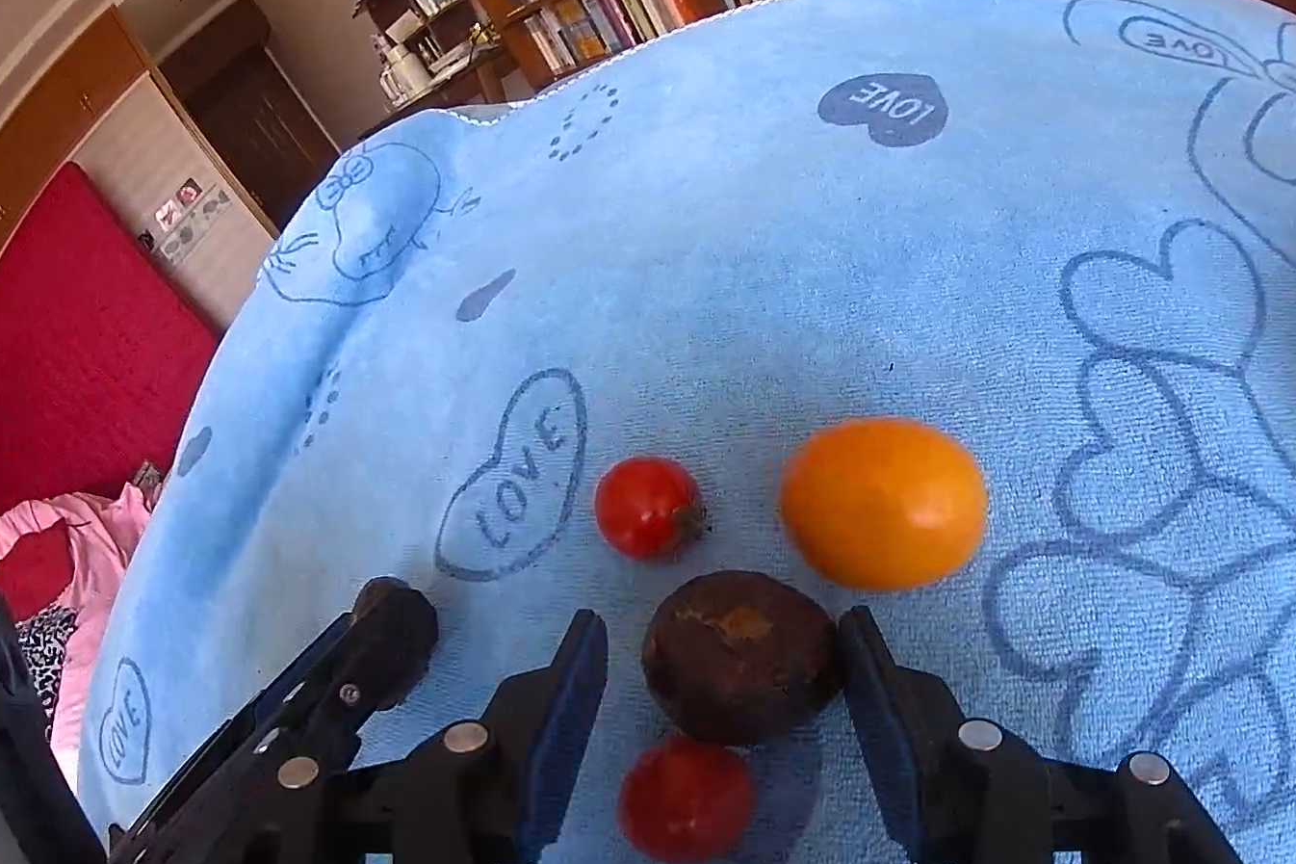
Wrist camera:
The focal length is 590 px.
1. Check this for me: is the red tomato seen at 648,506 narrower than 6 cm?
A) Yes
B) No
A
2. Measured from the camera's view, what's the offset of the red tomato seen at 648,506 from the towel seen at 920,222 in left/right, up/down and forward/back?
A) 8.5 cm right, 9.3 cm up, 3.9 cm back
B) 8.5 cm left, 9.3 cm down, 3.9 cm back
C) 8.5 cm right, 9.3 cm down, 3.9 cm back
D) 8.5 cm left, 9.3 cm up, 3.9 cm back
B
